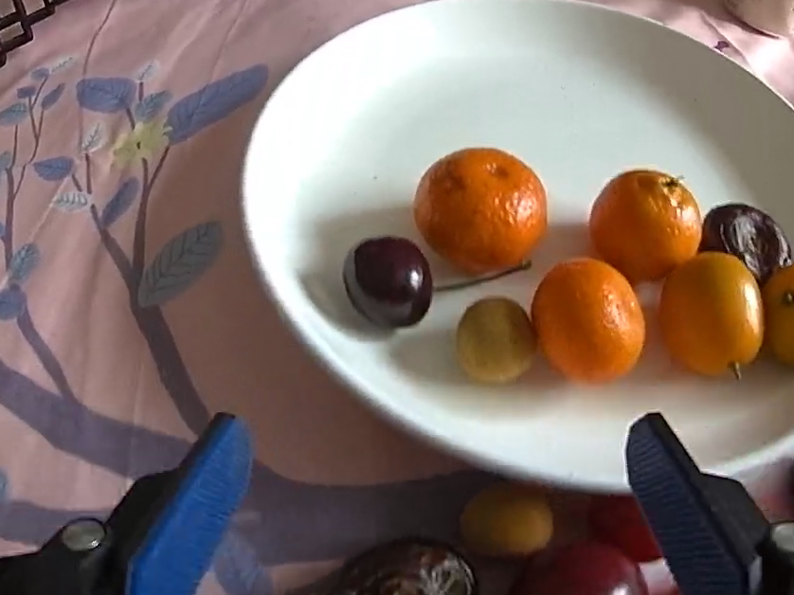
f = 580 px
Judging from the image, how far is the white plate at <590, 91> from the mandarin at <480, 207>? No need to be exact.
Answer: Estimated: 14 cm.
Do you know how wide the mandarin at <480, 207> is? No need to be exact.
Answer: I'd put it at 4 cm.
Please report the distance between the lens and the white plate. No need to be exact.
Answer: Somewhere near 28 cm.
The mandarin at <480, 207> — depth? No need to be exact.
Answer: About 18 cm from the camera.
